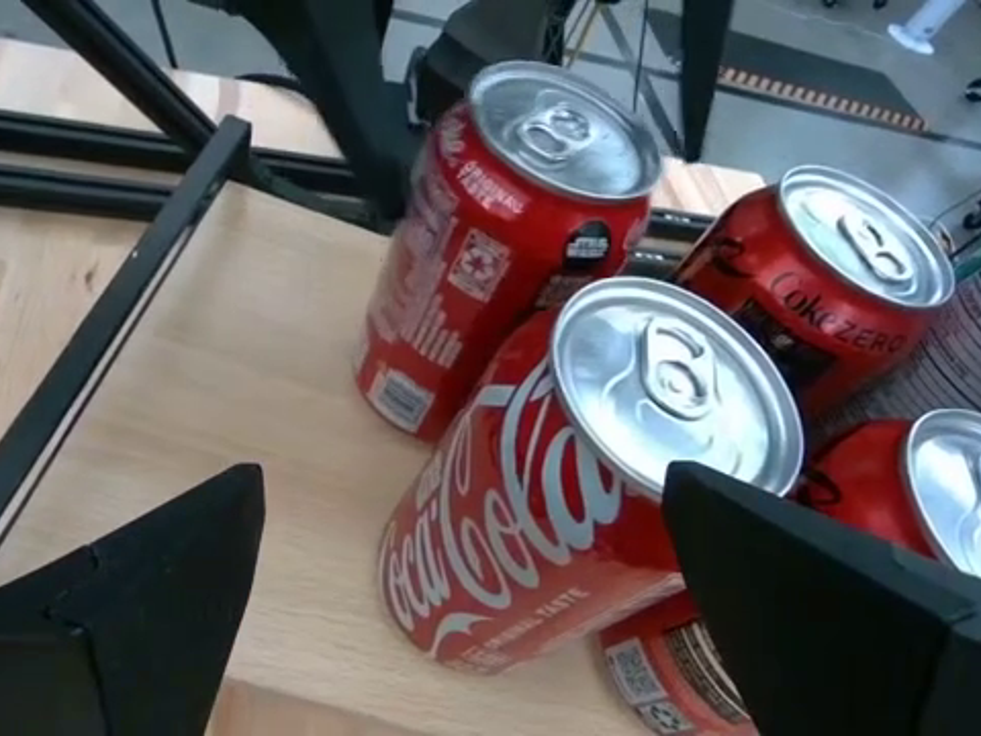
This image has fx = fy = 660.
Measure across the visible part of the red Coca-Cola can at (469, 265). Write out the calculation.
Actual span ~ 12.5 cm
Opposite edges: (362, 392), (610, 99)
Span in pixels = sqrt((610 - 362)**2 + (392 - 99)**2) = 384 px
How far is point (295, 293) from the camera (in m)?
0.272
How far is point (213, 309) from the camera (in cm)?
25.6
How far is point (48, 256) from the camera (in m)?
0.422
